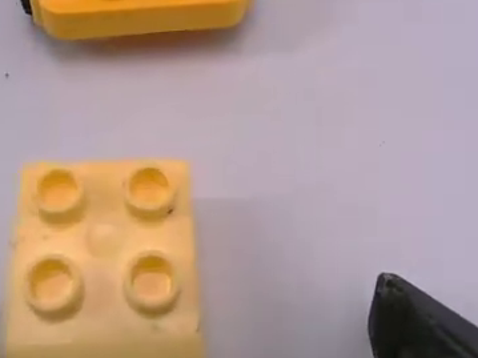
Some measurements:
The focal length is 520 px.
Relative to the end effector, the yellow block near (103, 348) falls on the left.
